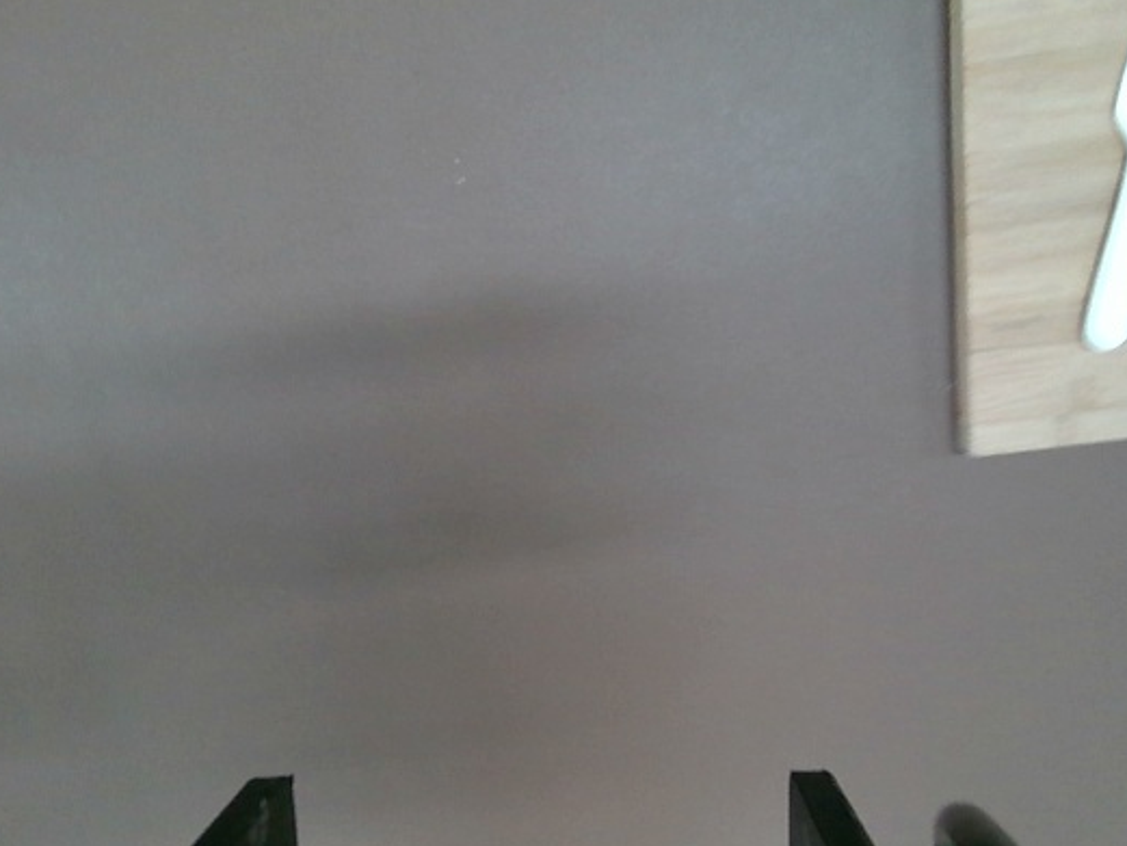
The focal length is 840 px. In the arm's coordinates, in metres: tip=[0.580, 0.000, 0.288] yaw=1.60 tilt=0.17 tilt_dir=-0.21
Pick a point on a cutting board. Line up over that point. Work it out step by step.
Cutting board: pixel (1041, 35)
Going straight down, the gripper lands at: (592, 441)
Gap right in the picture ≈ 0.208 m
Gap up in the picture ≈ 0.190 m
Picture right, in the arm's axes = (cos(yaw), sin(yaw)) = (cos(1.60), sin(1.60)) = (-0.029, 1.000)
Picture up, in the arm's axes = (-sin(yaw), cos(yaw)) = (-1.000, -0.029)
Move = gap right * picture right + gap up * picture up = 0.208 * (-0.029, 1.000) + 0.190 * (-1.000, -0.029) = (-0.196, 0.202) m
New position = tip + move = (0.580, 0.000) + (-0.196, 0.202) = (0.384, 0.202) m
Length of the move = sqrt((-0.196)^2 + 0.202^2) = 0.281 m
Lined up before the move (within 0.02 m)? 0.281 >= 0.02, so no
